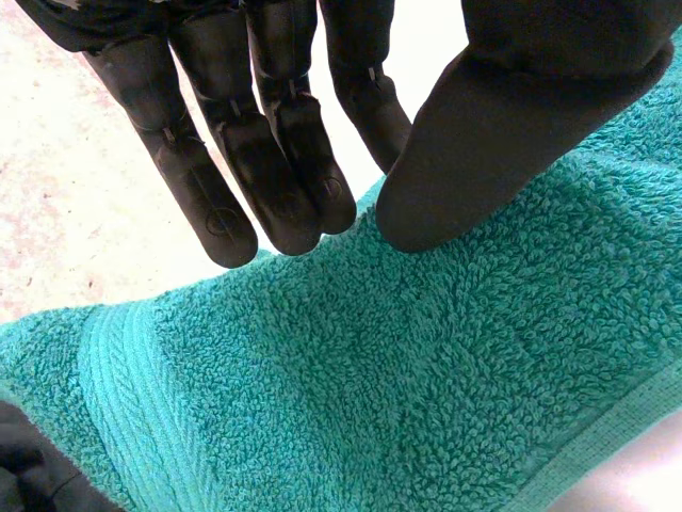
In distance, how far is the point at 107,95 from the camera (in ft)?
1.784

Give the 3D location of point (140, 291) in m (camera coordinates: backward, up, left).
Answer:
(-0.583, -0.045, 0.283)

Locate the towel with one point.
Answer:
(426, 372)

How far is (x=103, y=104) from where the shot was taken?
0.542 m

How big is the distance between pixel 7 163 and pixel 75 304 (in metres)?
0.187

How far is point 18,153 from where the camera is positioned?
0.500 metres

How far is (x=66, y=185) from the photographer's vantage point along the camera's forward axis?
0.528 meters

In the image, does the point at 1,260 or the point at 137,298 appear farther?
the point at 137,298

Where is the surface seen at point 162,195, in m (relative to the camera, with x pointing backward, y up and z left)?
(-0.588, 0.090, 0.253)

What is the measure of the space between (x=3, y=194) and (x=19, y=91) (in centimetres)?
12.5

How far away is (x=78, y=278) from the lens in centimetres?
54.3

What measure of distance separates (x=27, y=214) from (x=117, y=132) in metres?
0.151

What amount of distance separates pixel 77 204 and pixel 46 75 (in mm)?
159

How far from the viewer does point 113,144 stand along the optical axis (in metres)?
0.551

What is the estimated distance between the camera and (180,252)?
607mm

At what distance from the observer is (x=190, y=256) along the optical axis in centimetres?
61.4
